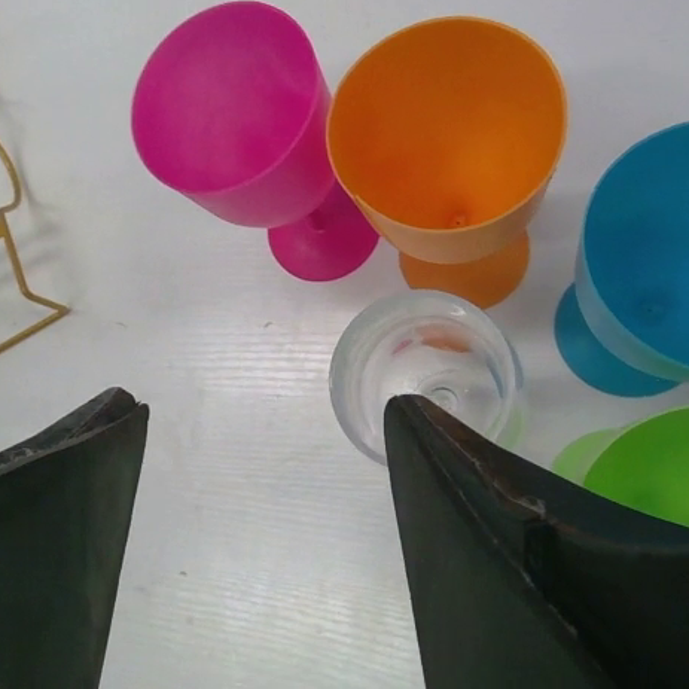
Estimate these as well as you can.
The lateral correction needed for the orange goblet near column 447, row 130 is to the right.
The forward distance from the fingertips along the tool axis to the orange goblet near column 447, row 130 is 17.2 cm.
